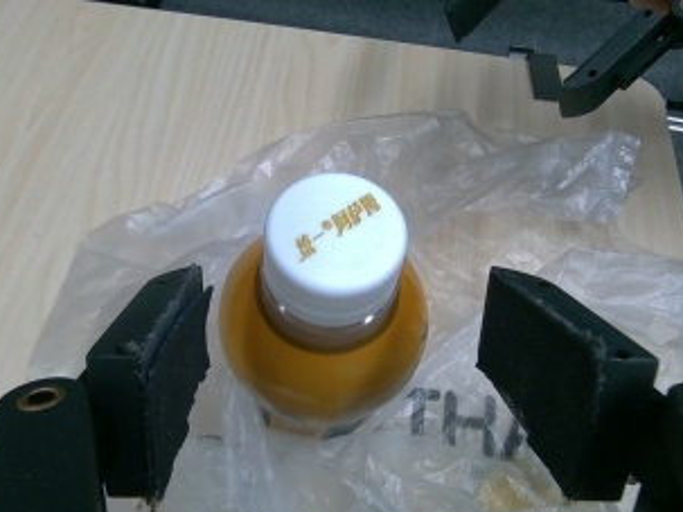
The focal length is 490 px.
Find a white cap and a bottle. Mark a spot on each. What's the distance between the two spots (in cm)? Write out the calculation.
White cap: at (336, 231), depth ≈ 9.6 cm
Bottle: at (323, 310), depth ≈ 9.8 cm
Gap across the image ≈ 1.6 cm
Depth gap = 9.8 - 9.6 = 0.2 cm
Distance = √(gap across the image² + depth gap²) = √(1.6² + 0.2²) = 1.6 cm
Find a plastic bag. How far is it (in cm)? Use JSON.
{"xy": [510, 197], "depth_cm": 27.4}
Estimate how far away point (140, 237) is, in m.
0.269
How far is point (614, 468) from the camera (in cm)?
7.0
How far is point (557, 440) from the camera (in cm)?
7.6
